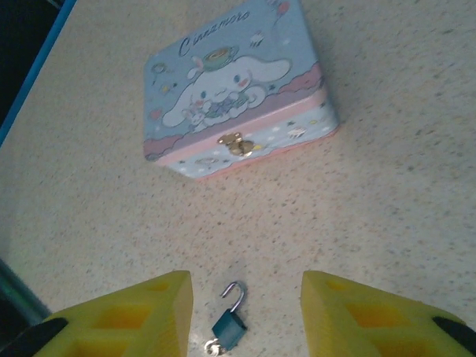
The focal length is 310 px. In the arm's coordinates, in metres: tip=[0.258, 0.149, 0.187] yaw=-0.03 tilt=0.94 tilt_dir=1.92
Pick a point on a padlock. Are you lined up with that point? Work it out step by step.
Padlock: pixel (229, 329)
Going straight down, the gripper lands at: (349, 291)
Offset right in the picture: about -0.104 m
Offset up in the picture: about -0.029 m
Picture right, in the arm's axes = (cos(yaw), sin(yaw)) = (cos(-0.03), sin(-0.03)) = (1.000, -0.030)
Picture up, in the arm's axes = (-sin(yaw), cos(yaw)) = (0.030, 1.000)
Move = offset right * picture right + offset up * picture up = -0.104 * (1.000, -0.030) + (-0.029) * (0.030, 1.000) = (-0.105, -0.026) m
New position = tip + move = (0.258, 0.149) + (-0.105, -0.026) = (0.153, 0.123) m
Distance to move = sqrt((-0.105)^2 + (-0.026)^2) = 0.108 m
Lined up (within 0.02 m)? 0.108 >= 0.02, so no
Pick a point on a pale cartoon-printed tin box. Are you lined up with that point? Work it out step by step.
Pale cartoon-printed tin box: pixel (236, 95)
Going straight down, the gripper lands at: (349, 291)
Offset right in the picture: about -0.058 m
Offset up in the picture: about 0.153 m
Picture right, in the arm's axes = (cos(yaw), sin(yaw)) = (cos(-0.03), sin(-0.03)) = (1.000, -0.030)
Picture up, in the arm's axes = (-sin(yaw), cos(yaw)) = (0.030, 1.000)
Move = offset right * picture right + offset up * picture up = -0.058 * (1.000, -0.030) + 0.153 * (0.030, 1.000) = (-0.053, 0.155) m
New position = tip + move = (0.258, 0.149) + (-0.053, 0.155) = (0.205, 0.304) m
Distance to move = sqrt((-0.053)^2 + 0.155^2) = 0.164 m
Lined up (within 0.02 m)? 0.164 >= 0.02, so no
